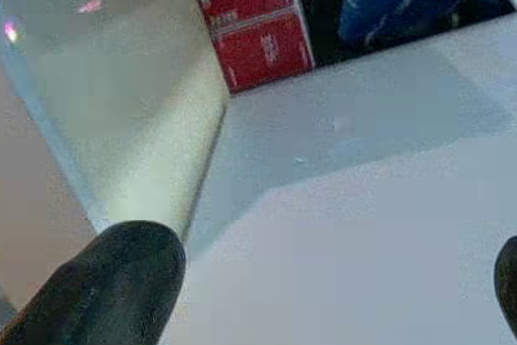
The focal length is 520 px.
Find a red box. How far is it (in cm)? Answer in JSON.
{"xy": [269, 48], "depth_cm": 76.0}
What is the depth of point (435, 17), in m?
0.791
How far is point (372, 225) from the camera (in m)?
0.347
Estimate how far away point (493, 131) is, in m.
0.417
